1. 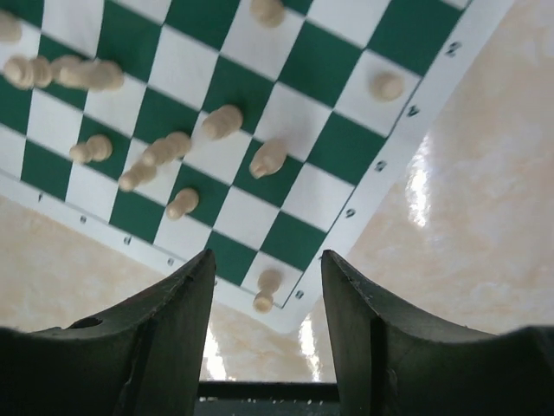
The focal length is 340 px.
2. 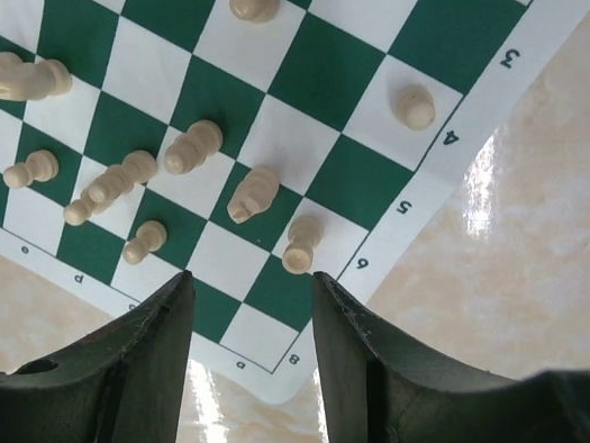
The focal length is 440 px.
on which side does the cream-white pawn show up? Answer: left
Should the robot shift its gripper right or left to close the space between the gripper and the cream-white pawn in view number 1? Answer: left
